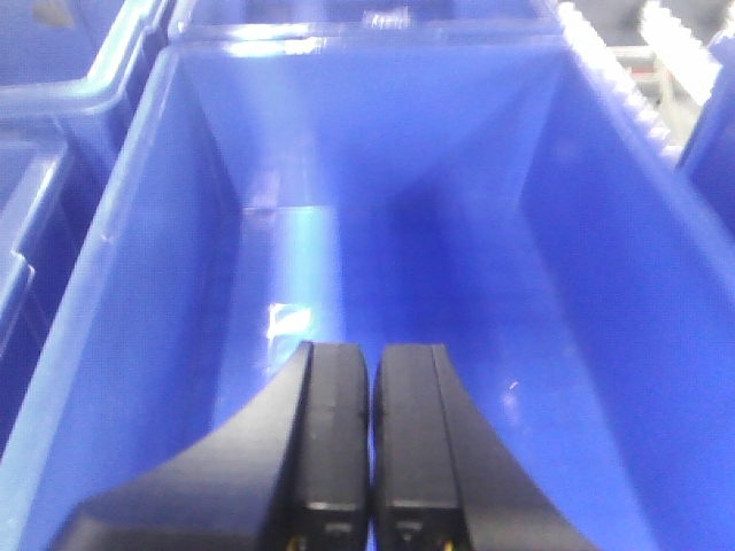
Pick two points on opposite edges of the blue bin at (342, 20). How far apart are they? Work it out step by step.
True span ≈ 34.4 cm
Opposite edges: (171, 20), (556, 20)
Span in pixels = 556 − 171 = 385 px
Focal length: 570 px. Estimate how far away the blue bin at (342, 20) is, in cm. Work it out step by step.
Distance = focal length × true span ÷ span in pixels = 570 × 34.4 ÷ 385 = 50.9 cm
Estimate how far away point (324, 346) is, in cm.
11.8
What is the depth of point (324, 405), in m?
0.10
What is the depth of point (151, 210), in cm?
36.5
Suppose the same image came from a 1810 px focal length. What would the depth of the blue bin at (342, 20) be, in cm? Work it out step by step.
Distance = focal length × true span ÷ span in pixels = 1810 × 34.4 ÷ 385 = 161.7 cm
